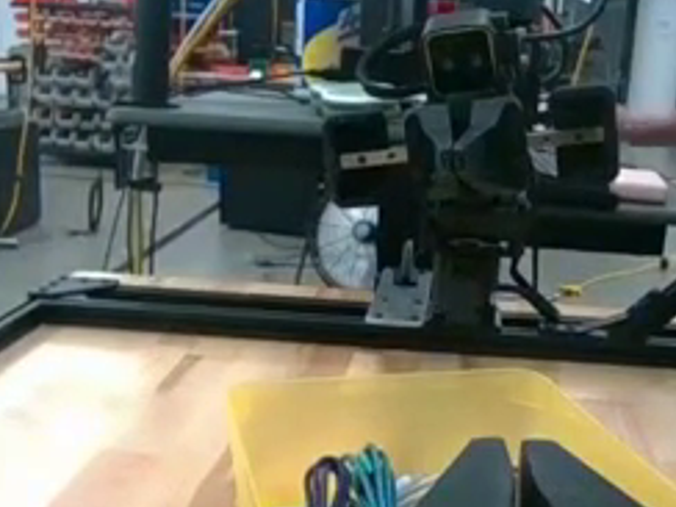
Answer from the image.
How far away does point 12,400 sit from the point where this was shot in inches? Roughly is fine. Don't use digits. twenty-five inches
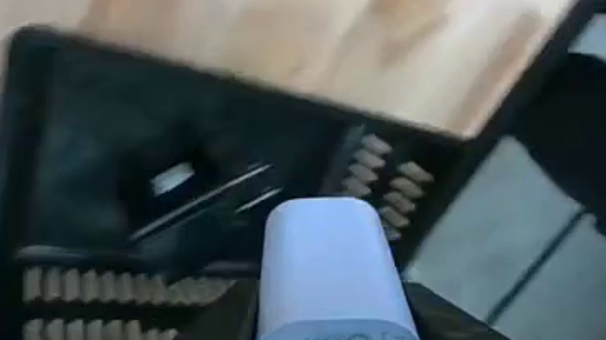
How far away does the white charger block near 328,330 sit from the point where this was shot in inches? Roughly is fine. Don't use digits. three inches
